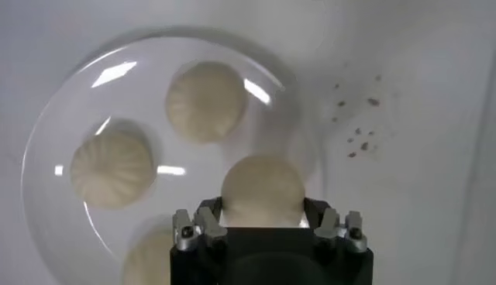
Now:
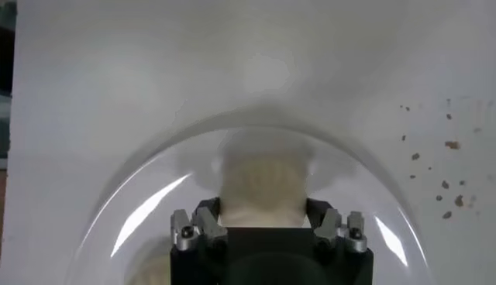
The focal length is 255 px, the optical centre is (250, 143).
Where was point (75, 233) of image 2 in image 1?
[40, 102]
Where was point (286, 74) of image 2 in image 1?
[247, 14]
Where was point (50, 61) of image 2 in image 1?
out of view
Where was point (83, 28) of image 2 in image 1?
out of view
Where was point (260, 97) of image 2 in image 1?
[220, 28]
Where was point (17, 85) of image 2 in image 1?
out of view
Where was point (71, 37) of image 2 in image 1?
out of view
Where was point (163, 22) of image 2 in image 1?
out of view
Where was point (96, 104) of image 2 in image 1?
out of view
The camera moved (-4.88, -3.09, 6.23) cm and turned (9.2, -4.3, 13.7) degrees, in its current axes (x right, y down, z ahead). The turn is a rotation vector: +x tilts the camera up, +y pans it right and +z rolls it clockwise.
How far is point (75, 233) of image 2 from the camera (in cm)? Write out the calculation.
In image 1: (40, 102)
Lens distortion: small
With the camera's turn undone = (40, 102) rotated by (-9.2, 4.3, -13.7) degrees = (71, 190)
Disparity in y = 190 − 233 = -43 px
Pixels from centre = 190 − 143 = 47 px
Depth = (focal length × move down − pixels from centre × move ahead) / disparity = (255 × (-3.09) − 47 × 6.23) / (-43) = (-787.95 − 292.81) / (-43) = -1080.76 / (-43) = 25.1 cm
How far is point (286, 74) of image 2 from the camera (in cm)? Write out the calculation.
In image 1: (247, 14)
Lens distortion: small
With the camera's turn undone = (247, 14) rotated by (-9.2, 4.3, -13.7) degrees = (242, 64)
Disparity in x = 242 − 286 = -44 px
Pixels from centre = 242 − 250 = -8 px
Depth = (focal length × move right − pixels from centre × move ahead) / disparity = (255 × (-4.88) − (-8) × 6.23) / (-44) = (-1244.4 − (-49.84)) / (-44) = -1194.56 / (-44) = 27.1 cm
